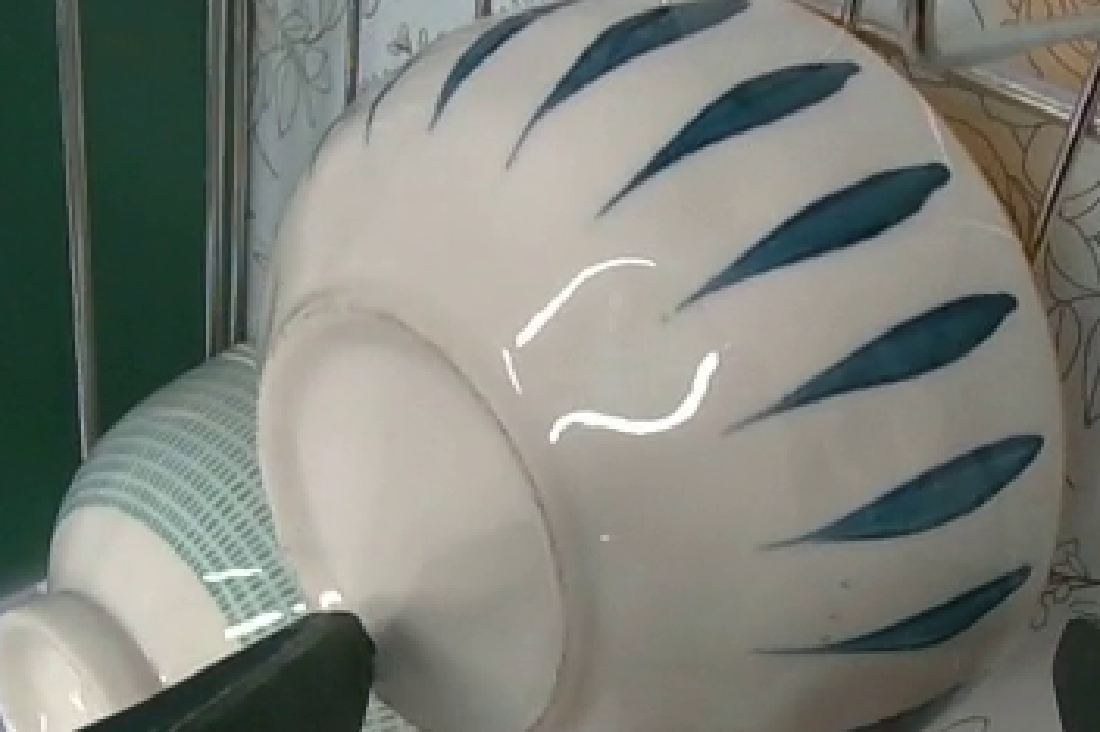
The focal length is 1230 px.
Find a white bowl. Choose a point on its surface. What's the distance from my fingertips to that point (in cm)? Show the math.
Where the fingertips would meet: at (711, 641), depth ~ 14.9 cm
White bowl: at (660, 401), depth ~ 11.7 cm
Ahead = object depth - fingertip depth = 11.7 - 14.9 = -3.2 cm
Right of the fingertips ~ -0.4 cm
Down from the fingertips ~ -2.7 cm
Total distance = sqrt(ahead**2 + right**2 + down**2) = sqrt((-3.2)**2 + (-0.4)**2 + (-2.7)**2) = 4.2 cm
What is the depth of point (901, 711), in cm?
13.5
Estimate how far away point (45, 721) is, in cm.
21.4
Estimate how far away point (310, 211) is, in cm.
14.0
